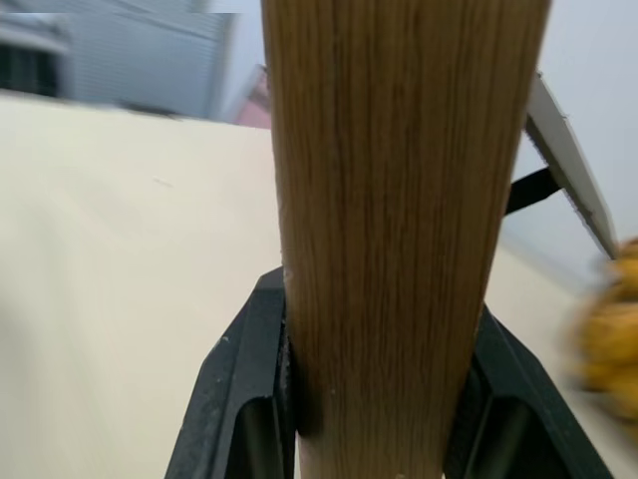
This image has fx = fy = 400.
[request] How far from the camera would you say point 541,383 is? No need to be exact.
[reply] 60 mm
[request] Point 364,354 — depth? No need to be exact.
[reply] 59 mm
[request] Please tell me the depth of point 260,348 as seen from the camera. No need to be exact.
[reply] 64 mm
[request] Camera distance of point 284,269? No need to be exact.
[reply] 60 mm
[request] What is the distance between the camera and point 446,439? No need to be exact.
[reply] 68 mm
